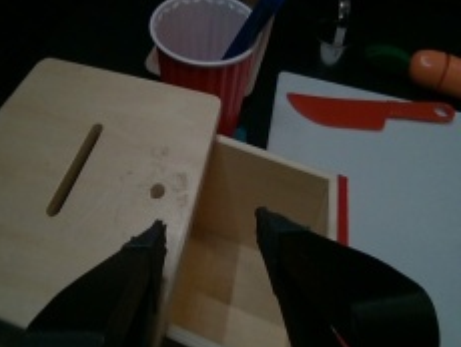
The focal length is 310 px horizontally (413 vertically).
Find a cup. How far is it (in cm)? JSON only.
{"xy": [193, 33], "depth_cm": 29.9}
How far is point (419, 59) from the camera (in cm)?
36.1
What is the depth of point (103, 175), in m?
0.17
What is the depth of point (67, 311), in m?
0.08
